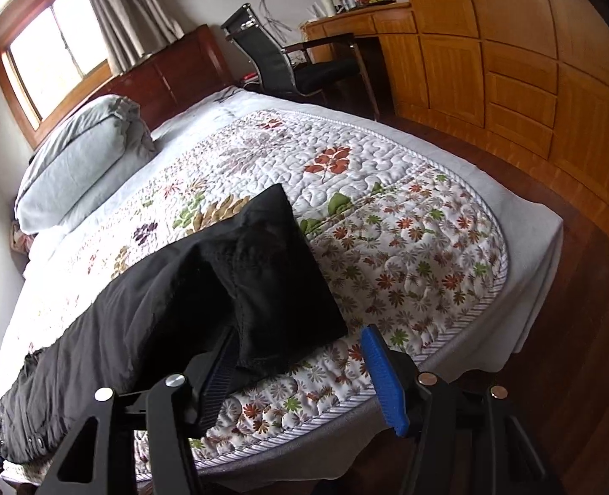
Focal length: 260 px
Distance of the surface at (247,354) from the lens?
7 inches.
Give me the range from the camera to the surface at (85,175).
31 inches.
Tell me if the surface at (196,413) is farther away than the surface at (505,264).
No.
Which one is deeper in the image, the surface at (443,214) or the surface at (502,169)?
The surface at (502,169).
What's the range from the camera to the surface at (332,248)?
10 inches.
